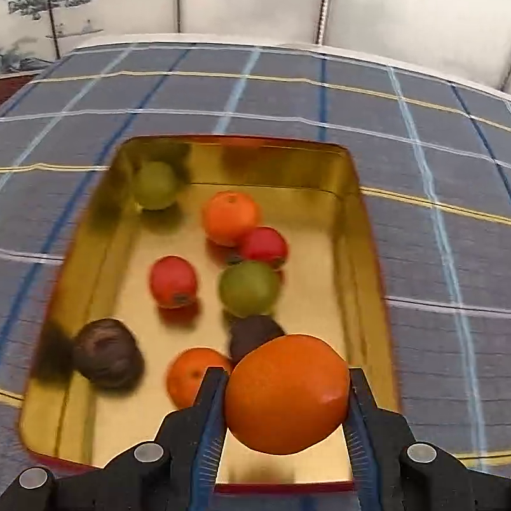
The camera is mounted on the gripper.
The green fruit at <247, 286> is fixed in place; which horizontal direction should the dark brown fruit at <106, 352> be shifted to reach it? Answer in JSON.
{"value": "right"}
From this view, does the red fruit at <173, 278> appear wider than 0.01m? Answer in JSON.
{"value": true}
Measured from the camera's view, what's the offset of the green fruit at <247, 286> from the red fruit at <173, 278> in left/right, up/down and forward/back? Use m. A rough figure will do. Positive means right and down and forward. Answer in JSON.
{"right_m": 0.04, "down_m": 0.00, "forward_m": 0.00}
